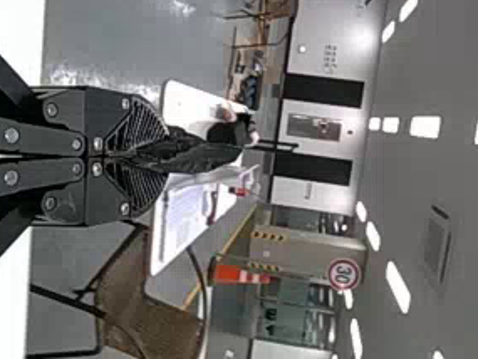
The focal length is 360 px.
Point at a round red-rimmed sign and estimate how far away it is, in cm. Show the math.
Pixel: (344, 270)
Opposite edges: (327, 274), (359, 274)
Apparent size = 359 − 327 = 32 px
True size ≈ 44.6 cm
Depth = focal length × true size ÷ apparent size = 360 × 44.6 ÷ 32 = 501.8 cm
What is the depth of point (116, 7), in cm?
204.7
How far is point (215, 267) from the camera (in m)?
4.728
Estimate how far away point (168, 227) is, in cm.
117.1
